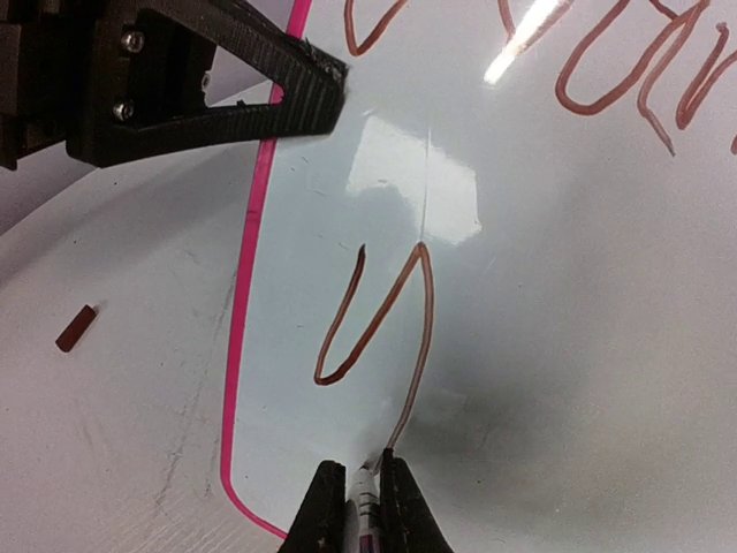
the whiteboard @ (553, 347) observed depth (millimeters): 101
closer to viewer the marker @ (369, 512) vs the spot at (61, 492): marker @ (369, 512)
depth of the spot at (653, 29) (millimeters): 70
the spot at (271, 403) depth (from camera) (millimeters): 143
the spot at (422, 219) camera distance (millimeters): 105
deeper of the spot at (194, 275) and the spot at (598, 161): spot at (194, 275)
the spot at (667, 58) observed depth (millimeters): 71
